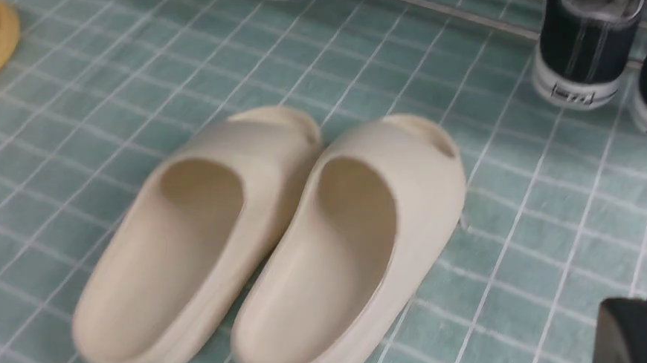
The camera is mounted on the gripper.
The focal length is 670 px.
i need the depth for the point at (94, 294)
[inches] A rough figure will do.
19 inches or so.
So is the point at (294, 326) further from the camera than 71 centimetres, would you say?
No
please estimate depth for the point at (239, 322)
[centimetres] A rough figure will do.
Roughly 46 centimetres.
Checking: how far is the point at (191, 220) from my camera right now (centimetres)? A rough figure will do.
Around 52 centimetres.
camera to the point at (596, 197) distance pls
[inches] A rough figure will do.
Depth: 21 inches.
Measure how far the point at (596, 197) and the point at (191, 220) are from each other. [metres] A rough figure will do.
Around 0.33 metres.
